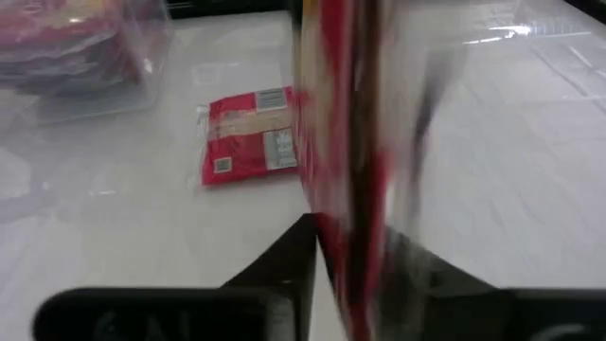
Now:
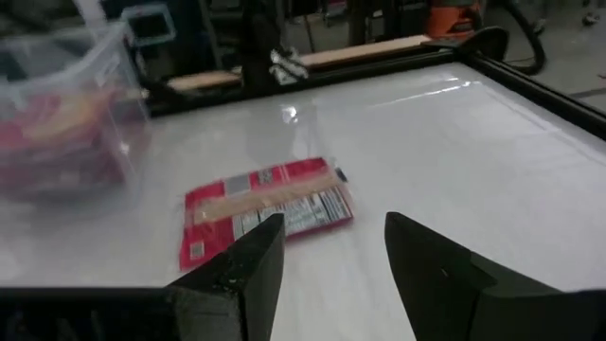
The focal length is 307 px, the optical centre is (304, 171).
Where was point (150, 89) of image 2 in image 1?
out of view
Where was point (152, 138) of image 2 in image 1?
[174, 40]
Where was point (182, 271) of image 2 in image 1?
[204, 189]
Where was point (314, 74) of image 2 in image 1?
out of view
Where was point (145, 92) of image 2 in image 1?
out of view
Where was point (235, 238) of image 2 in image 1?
[267, 156]
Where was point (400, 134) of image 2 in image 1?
[466, 65]
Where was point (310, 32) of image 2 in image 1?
out of view
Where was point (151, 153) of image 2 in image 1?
[173, 58]
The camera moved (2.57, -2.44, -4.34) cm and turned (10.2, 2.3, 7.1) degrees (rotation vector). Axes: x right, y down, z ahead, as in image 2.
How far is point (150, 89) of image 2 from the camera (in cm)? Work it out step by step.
Match in image 1: out of view, so can't triangulate
Depth by eye ≈ 48.7 cm
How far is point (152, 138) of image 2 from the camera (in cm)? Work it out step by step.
Match in image 1: (174, 40)
Lens distortion: small
Corrected for the turn = (174, 40) rotated by (-10.2, -2.3, -7.1) degrees = (155, 116)
Shift in y = 116 - 138 = -22 px
Pixels from centre = 116 - 171 = -55 px
Depth = (focal length × move down - pixels from centre × move ahead) / shift = (307 × (-2.44) - (-55) × (-4.34)) / (-22) = (-749.08 - 238.7) / (-22) = -987.78 / (-22) = 44.9 cm
